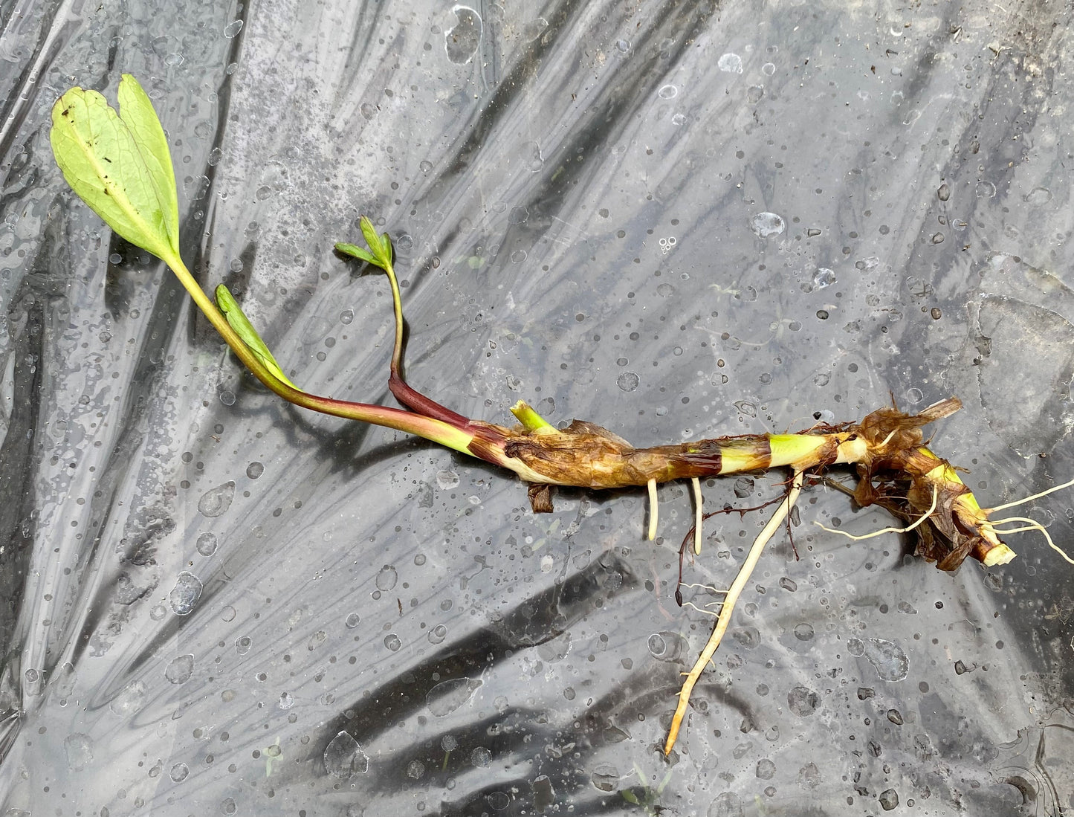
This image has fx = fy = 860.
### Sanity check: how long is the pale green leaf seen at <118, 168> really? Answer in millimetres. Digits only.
49

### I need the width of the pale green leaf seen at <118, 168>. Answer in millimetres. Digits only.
24

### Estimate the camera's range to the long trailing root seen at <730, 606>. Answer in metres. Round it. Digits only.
0.21

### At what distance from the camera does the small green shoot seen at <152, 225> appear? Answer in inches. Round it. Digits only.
8

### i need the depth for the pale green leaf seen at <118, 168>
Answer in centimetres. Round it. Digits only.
20

